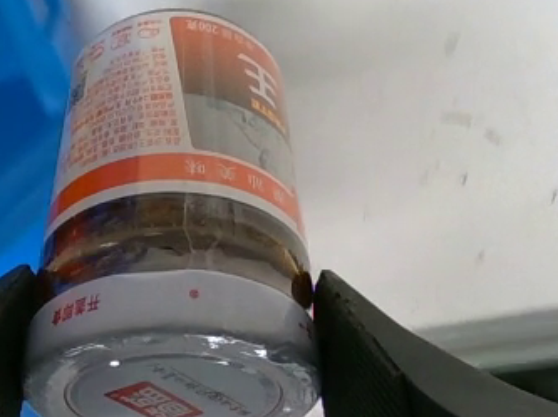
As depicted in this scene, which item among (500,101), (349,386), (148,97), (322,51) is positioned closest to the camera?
(349,386)

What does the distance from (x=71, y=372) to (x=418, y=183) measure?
0.863 ft

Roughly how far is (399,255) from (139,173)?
267mm

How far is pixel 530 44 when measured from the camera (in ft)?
1.027

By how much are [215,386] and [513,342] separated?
34.7 centimetres

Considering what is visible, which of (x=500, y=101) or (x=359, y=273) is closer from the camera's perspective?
(x=500, y=101)

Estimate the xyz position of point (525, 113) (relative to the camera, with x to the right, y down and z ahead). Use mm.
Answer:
(119, -46, 334)

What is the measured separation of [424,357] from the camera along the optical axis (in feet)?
0.321

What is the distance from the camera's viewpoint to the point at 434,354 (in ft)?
0.329

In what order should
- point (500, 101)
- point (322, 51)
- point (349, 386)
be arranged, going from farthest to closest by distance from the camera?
point (500, 101) → point (322, 51) → point (349, 386)

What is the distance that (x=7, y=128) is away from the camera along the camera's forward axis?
0.836 feet

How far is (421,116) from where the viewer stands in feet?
1.081

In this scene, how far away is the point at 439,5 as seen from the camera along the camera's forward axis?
0.298m

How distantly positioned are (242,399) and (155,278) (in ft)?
0.109

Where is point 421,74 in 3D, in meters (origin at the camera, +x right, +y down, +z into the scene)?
(0.066, -0.063, 0.316)

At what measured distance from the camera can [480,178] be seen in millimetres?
354

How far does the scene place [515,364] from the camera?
43.6 centimetres

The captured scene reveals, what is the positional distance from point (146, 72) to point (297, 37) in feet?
0.520

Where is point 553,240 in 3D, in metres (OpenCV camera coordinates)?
(0.151, 0.018, 0.382)

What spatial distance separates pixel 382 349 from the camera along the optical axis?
0.100m

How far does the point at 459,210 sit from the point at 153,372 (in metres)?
0.274

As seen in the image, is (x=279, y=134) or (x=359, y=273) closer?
(x=279, y=134)
